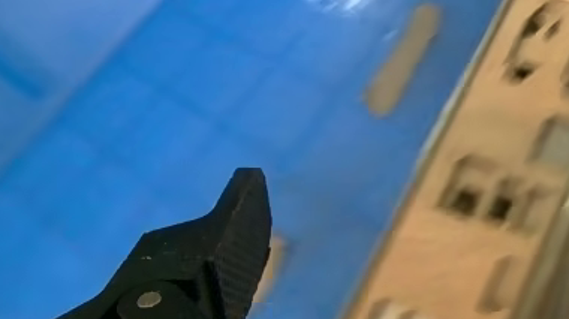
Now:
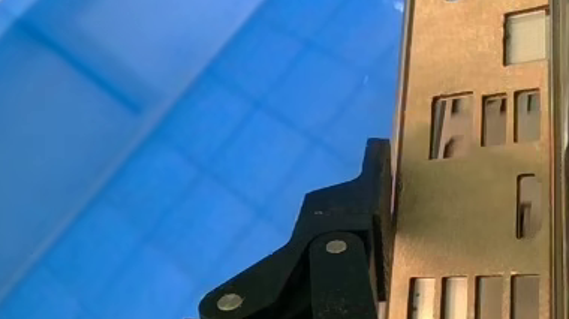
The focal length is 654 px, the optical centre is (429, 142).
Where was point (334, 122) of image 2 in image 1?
[240, 108]
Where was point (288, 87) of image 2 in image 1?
[194, 74]
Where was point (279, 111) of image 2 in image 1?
[185, 98]
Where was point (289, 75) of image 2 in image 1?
[196, 62]
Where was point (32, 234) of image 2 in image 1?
out of view
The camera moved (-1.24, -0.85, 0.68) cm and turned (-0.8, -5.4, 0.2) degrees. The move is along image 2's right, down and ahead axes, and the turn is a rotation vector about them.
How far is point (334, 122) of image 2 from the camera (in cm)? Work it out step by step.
Match in image 1: (240, 108)
Lens distortion: small
Corrected for the turn = (240, 108) rotated by (0.8, 5.4, -0.2) degrees = (305, 100)
Parallax in x = 305 − 334 = -29 px
Pixels from centre = 305 − 429 = -124 px
Depth = (focal length × move right − pixels from centre × move ahead) / parallax = (654 × (-1.24) − (-124) × 0.68) / (-29) = (-810.96 − (-84.32)) / (-29) = -726.64 / (-29) = 25.1 cm
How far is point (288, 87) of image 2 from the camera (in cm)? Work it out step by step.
Match in image 1: (194, 74)
Lens distortion: small
Corrected for the turn = (194, 74) rotated by (0.8, 5.4, -0.2) degrees = (261, 68)
Parallax in x = 261 − 288 = -27 px
Pixels from centre = 261 − 429 = -168 px
Depth = (focal length × move right − pixels from centre × move ahead) / parallax = (654 × (-1.24) − (-168) × 0.68) / (-27) = (-810.96 − (-114.24)) / (-27) = -696.72 / (-27) = 25.8 cm
